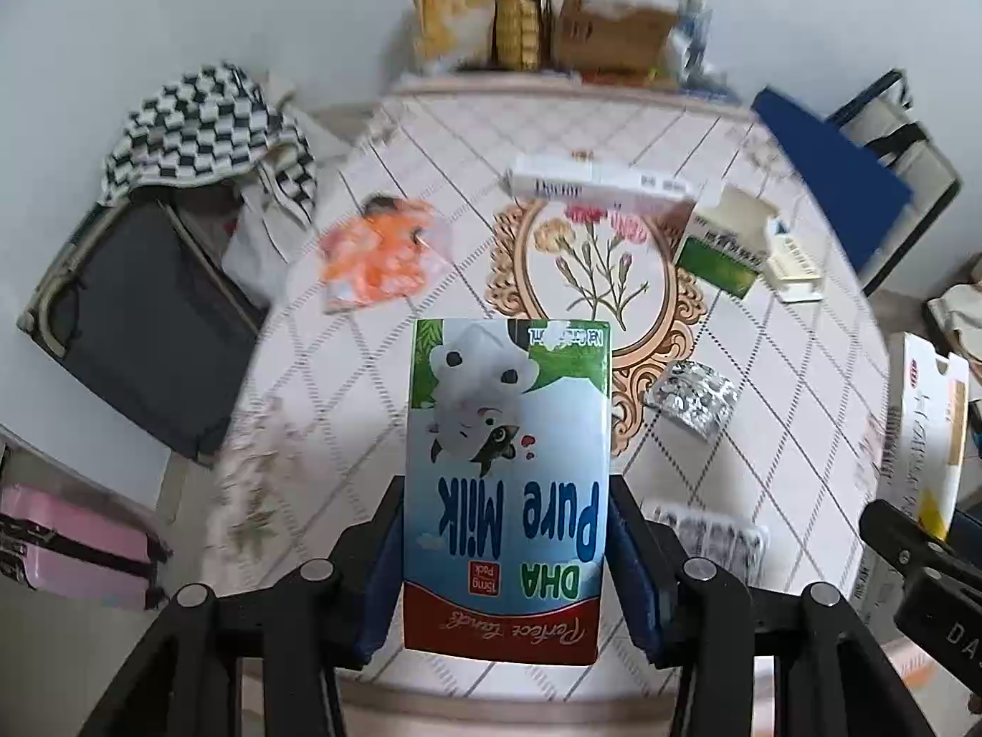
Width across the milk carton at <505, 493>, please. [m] 0.046m or so.
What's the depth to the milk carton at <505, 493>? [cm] Roughly 9.4cm.
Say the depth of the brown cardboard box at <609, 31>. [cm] It's about 54.9cm away.
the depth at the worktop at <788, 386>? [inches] It's roughly 13.4in from the lens.
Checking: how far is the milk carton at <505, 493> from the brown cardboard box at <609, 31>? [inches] 29.7in or so.
